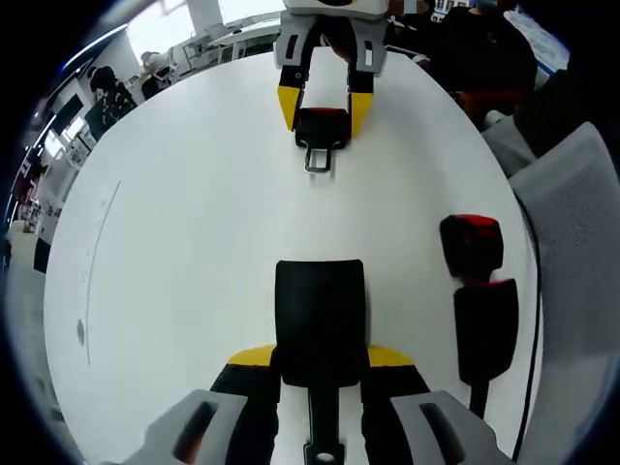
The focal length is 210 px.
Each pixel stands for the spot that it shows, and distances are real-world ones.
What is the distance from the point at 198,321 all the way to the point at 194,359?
0.033m

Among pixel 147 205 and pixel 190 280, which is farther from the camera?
pixel 147 205

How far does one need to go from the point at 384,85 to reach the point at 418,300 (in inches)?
12.31

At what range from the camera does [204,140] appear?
0.659ft

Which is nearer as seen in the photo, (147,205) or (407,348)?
(407,348)

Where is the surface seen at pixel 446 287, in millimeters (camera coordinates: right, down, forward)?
(96, 31, 133)

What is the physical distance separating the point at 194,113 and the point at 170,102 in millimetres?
176

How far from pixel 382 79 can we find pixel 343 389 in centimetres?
40.8

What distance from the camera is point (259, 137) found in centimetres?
19.4

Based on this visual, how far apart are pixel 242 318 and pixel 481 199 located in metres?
0.245

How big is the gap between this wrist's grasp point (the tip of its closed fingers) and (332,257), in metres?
0.059

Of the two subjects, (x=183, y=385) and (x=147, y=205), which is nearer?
(x=183, y=385)

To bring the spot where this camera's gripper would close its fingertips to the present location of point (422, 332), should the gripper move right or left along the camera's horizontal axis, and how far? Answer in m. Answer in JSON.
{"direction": "right", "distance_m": 0.069}

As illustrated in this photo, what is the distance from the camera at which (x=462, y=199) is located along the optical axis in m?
0.159

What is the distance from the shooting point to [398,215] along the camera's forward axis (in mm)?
154

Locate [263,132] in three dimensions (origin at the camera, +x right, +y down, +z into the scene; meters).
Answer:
(-0.061, -0.127, 0.197)

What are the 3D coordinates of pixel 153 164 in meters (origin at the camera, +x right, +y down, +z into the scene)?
(-0.230, -0.114, 0.199)

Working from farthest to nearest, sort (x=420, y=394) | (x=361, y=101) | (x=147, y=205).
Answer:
(x=147, y=205)
(x=361, y=101)
(x=420, y=394)

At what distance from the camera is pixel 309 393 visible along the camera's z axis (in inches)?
3.89

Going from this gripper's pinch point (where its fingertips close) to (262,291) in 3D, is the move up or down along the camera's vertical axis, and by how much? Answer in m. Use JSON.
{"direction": "up", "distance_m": 0.027}

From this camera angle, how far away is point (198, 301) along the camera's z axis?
0.444 ft

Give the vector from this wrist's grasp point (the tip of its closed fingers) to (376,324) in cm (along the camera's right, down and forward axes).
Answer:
(3.5, -0.7, 1.1)

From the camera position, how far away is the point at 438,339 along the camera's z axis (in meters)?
0.119

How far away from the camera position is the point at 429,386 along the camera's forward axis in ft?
0.352

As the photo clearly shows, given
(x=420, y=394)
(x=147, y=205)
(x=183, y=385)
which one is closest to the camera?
(x=420, y=394)

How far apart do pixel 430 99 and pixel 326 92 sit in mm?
168

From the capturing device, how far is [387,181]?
0.545 feet
